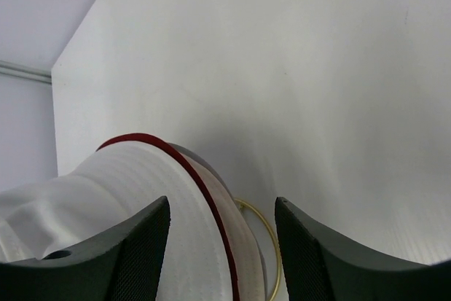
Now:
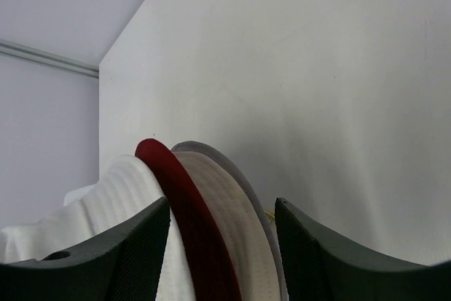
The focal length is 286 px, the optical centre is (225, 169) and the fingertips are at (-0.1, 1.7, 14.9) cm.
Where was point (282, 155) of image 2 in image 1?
[245, 150]
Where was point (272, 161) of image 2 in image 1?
[235, 157]
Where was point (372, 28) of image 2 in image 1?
[318, 27]
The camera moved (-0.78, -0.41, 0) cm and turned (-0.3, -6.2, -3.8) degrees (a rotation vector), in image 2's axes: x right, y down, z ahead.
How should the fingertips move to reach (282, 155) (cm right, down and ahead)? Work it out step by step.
In image 1: (245, 150)
Lens distortion: small
Without the rotation = (245, 150) rotated by (0.3, 6.2, 3.8) degrees = (278, 151)
Parallax in x = 278 - 282 = -4 px, too small to triangulate
Depth by eye ≈ 33.8 cm
Right of the camera = (x - centre x) * depth / focal length = (282 - 225) * 33.8 / 286 = 6.7 cm
Down from the camera = (y - centre y) * depth / focal length = (155 - 169) * 33.8 / 286 = -1.7 cm
Offset = (right, down, depth) - fingertips = (6.7, -1.7, 33.8) - (-0.1, 1.7, 14.9) = (6.8, -3.4, 18.9) cm
Would closing now pinch that exact spot? no
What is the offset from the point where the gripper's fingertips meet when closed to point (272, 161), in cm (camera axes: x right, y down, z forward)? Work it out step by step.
In image 1: (235, 157)
Lens distortion: small
Without the rotation = (235, 157) rotated by (0.3, 6.2, 3.8) degrees = (267, 157)
Parallax in x = 267 - 272 = -5 px, too small to triangulate
Depth by eye ≈ 34.8 cm
Right of the camera = (x - centre x) * depth / focal length = (272 - 225) * 34.8 / 286 = 5.7 cm
Down from the camera = (y - centre y) * depth / focal length = (161 - 169) * 34.8 / 286 = -1.0 cm
Offset = (right, down, depth) - fingertips = (5.7, -1.0, 34.8) - (-0.1, 1.7, 14.9) = (5.8, -2.7, 19.9) cm
Would closing now pinch that exact spot? no
